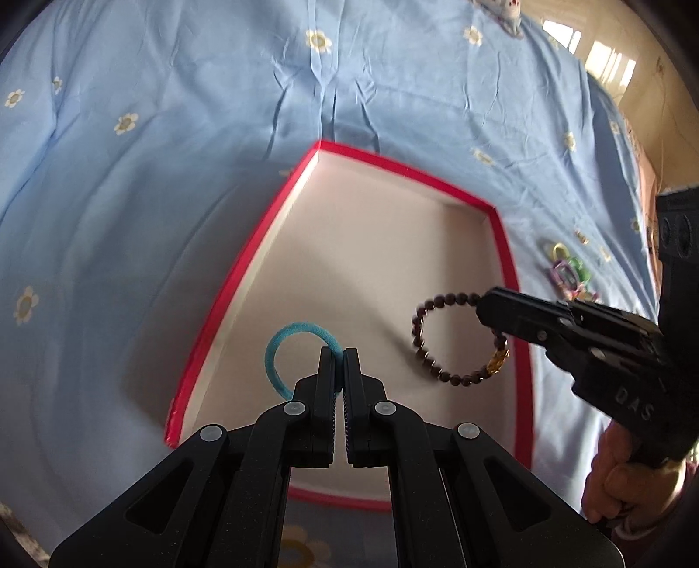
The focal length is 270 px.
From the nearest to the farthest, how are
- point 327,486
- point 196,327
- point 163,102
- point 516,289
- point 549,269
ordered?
1. point 327,486
2. point 196,327
3. point 516,289
4. point 549,269
5. point 163,102

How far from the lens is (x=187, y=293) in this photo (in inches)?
6.22

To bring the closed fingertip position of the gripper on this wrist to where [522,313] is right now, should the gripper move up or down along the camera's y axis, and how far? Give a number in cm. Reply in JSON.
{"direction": "up", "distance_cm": 2.2}

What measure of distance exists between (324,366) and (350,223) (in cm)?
15.1

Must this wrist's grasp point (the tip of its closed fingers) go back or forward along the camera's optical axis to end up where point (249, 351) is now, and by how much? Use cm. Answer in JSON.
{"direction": "forward", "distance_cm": 2.1}

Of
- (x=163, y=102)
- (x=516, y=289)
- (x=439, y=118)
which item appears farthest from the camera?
(x=439, y=118)

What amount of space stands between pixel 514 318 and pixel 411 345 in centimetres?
7.9

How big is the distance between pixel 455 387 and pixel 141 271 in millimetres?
243

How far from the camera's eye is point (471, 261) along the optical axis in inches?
9.24

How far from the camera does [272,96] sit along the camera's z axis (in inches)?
12.42

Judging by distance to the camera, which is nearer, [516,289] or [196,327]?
[196,327]

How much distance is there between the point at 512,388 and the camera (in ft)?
0.530

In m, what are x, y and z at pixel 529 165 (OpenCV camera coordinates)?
(0.375, -0.238, 0.387)

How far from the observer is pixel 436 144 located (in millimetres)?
339

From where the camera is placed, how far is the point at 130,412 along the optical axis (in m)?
0.110

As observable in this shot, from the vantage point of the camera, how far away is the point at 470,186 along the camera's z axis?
0.959 ft

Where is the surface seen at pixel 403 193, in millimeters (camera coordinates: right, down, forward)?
(70, -100, 269)

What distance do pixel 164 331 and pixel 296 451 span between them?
0.407 feet

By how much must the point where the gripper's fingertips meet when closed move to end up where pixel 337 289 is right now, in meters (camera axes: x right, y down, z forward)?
(0.001, -0.034, 0.058)

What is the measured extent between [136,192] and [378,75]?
0.393m

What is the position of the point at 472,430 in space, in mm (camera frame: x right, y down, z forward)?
(39, 42, 64)

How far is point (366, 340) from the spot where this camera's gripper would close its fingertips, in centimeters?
4.5

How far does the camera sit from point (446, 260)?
0.228m

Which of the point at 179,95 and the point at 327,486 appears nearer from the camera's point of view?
the point at 327,486

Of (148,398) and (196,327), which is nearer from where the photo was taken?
(148,398)

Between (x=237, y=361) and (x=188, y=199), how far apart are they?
167 millimetres

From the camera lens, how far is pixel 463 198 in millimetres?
265
